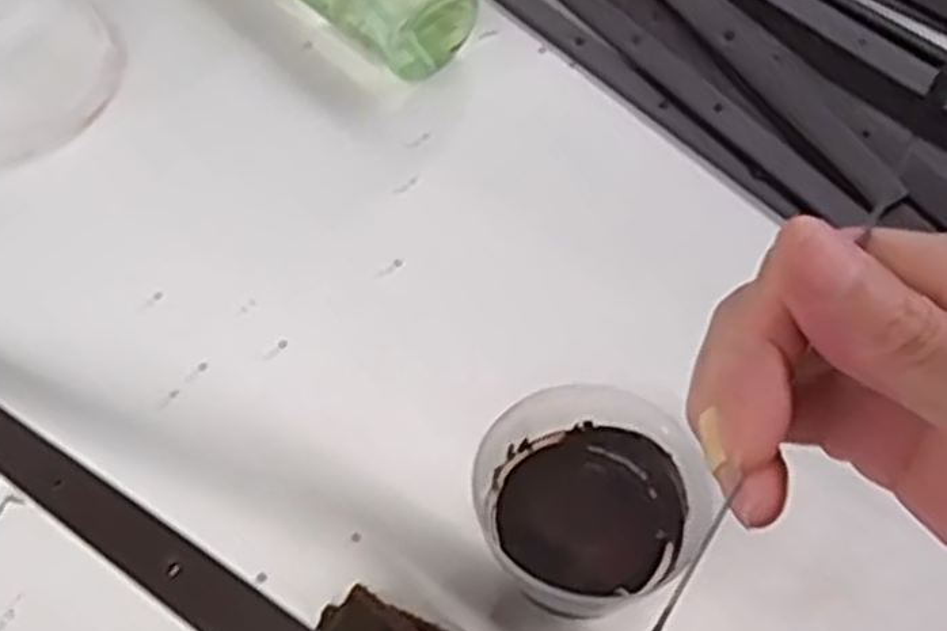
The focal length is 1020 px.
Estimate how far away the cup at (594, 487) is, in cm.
31.0
